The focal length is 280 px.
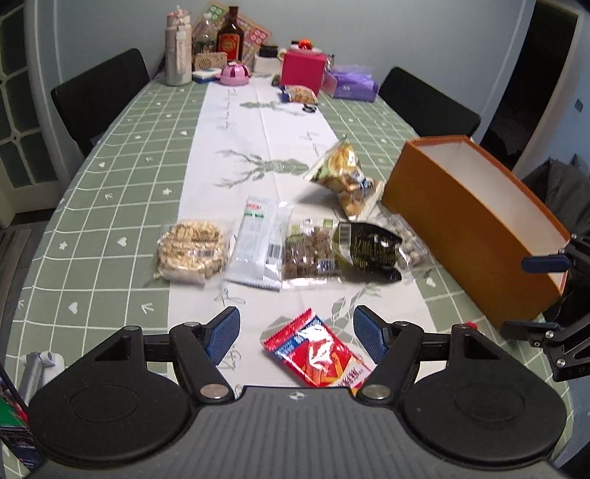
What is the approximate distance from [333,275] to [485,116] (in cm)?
150.1

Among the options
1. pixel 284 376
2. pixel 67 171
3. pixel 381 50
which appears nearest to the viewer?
pixel 284 376

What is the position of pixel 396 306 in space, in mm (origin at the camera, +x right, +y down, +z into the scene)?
(117, 70, 300)

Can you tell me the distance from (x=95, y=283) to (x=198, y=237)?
0.138 meters

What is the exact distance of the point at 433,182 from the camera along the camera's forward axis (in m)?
0.324

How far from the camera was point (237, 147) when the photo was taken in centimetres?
46.2

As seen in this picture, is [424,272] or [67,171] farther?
[67,171]

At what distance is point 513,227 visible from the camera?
399 millimetres

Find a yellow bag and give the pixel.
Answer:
(343, 177)

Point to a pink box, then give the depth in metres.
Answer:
[302, 70], 0.652 metres

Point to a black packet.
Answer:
[365, 247]

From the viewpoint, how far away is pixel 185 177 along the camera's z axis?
38.9 centimetres

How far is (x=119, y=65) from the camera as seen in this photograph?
549 mm

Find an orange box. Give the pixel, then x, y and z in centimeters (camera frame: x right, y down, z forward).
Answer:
[476, 225], at (22.4, -2.6, 28.8)

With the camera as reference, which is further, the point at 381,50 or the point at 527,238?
the point at 381,50

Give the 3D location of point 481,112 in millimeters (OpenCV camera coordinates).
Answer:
(1006, -728, 1114)

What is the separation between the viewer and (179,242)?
0.283 metres

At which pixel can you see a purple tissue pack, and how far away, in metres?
(350, 87), 0.700 metres

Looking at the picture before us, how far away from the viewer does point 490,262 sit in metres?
0.283

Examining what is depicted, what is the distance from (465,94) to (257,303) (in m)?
1.434

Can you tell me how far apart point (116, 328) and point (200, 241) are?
133 mm

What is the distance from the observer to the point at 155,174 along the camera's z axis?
15.19 inches

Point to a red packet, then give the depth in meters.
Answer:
(319,350), 0.243 meters
